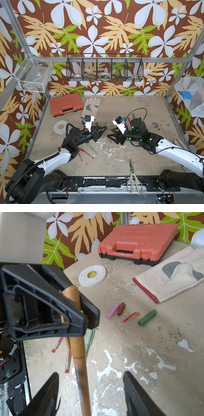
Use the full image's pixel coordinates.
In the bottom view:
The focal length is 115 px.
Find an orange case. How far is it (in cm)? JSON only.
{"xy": [137, 241], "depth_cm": 43.7}
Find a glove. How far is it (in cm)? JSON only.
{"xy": [182, 277], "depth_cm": 34.0}
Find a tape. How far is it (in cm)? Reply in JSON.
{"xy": [92, 275], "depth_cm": 49.4}
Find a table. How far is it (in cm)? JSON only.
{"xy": [174, 370], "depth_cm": 24.2}
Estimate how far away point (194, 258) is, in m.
0.37
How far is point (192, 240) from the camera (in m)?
0.45
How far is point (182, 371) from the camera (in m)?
0.24
